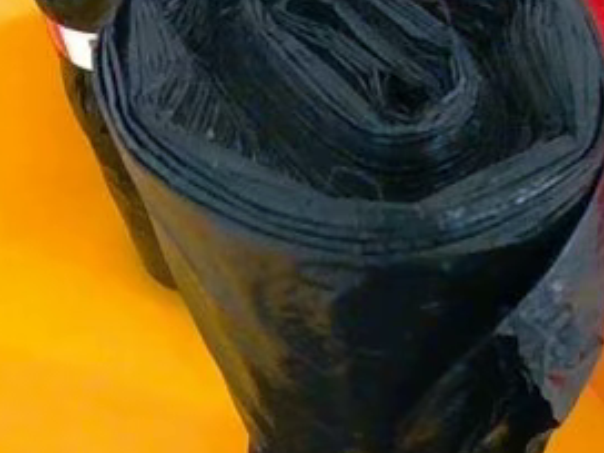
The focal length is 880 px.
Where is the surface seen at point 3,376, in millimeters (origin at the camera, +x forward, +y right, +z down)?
(246, -83, 42)

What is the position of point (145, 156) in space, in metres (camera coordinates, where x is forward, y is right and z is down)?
(0.088, -0.015, -0.007)

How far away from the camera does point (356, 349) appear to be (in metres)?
0.090

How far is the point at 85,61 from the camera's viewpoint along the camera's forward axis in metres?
0.196

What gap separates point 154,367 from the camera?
0.810 feet

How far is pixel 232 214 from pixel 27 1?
0.178 meters

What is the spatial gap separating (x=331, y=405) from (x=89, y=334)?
167 mm

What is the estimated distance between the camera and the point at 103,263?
0.882 feet

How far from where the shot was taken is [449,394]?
0.096 meters

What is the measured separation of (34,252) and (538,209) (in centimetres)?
21.7

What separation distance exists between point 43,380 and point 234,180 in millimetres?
180

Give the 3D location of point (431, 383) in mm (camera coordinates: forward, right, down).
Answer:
(94, 14, 17)

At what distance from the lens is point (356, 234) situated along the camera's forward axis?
0.260ft

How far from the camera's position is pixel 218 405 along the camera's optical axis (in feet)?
0.784

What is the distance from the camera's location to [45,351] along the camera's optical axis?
0.251 meters

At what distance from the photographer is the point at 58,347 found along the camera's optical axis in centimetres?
25.1
